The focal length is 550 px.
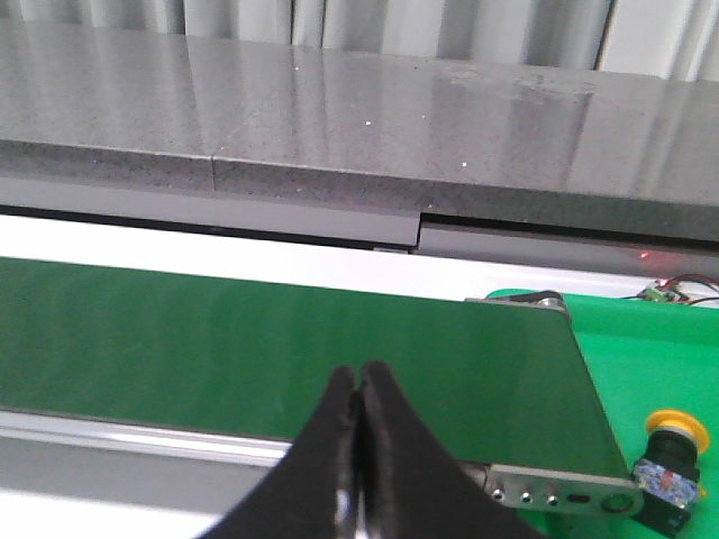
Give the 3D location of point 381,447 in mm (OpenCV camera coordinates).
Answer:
(4, 28, 82)

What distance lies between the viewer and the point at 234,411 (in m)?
0.318

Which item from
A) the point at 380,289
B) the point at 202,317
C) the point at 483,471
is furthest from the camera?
the point at 380,289

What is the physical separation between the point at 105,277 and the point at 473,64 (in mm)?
829

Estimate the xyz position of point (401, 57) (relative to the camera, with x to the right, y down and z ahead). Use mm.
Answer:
(87, -376, 1051)

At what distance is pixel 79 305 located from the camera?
39.3 centimetres

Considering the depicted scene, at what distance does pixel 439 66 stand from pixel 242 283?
72.8 centimetres

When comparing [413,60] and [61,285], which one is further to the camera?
[413,60]

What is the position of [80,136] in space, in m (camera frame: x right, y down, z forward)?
(-0.292, -0.127, 0.592)

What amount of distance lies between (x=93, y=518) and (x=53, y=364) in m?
0.095

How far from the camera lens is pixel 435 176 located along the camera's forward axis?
567 millimetres

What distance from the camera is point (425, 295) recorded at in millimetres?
549

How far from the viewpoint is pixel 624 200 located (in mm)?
551

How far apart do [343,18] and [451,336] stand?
0.845 m

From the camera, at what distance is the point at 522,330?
0.399 meters

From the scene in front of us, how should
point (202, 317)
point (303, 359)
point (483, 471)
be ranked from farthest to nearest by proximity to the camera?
1. point (202, 317)
2. point (303, 359)
3. point (483, 471)

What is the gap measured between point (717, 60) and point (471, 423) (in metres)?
1.065

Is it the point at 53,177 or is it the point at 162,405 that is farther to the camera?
the point at 53,177

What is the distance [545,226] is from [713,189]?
174 millimetres

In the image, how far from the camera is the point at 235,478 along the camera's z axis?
36.4 centimetres

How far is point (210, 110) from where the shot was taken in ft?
2.291

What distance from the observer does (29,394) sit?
1.051 ft
